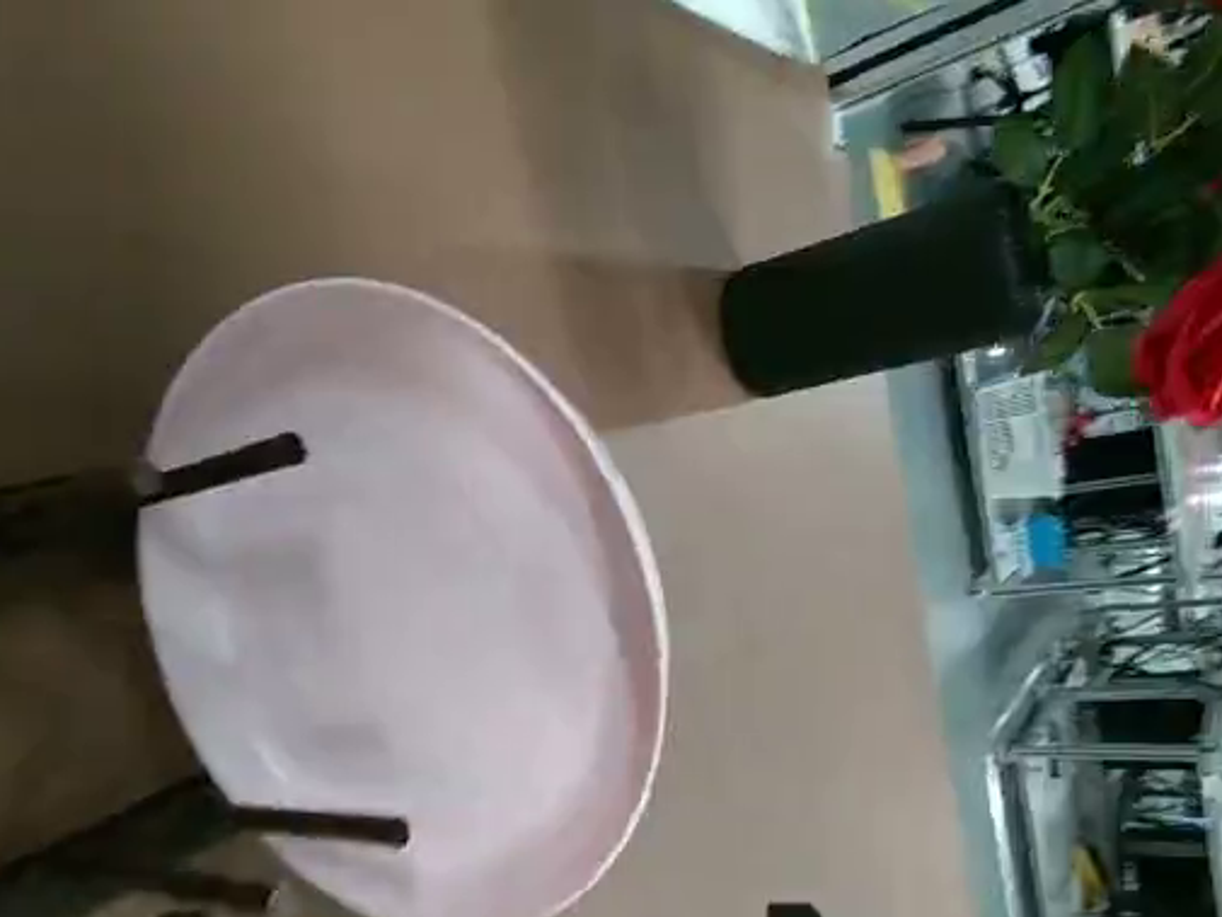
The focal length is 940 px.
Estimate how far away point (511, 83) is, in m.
0.496
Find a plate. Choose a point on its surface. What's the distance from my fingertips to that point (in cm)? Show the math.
Where the fingertips would meet: at (501, 913), depth ≈ 15.6 cm
Plate: at (412, 623), depth ≈ 26.3 cm
Forward = object depth - fingertip depth = 26.3 - 15.6 = 10.7 cm
Right of the fingertips ≈ -3.1 cm
Down from the fingertips ≈ -4.4 cm
Straight-line distance = sqrt(forward^2 + right^2 + down^2) = sqrt(10.7^2 + (-3.1)^2 + (-4.4)^2) = 12.0 cm
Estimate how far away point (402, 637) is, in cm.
26.6
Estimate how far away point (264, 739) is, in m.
0.303
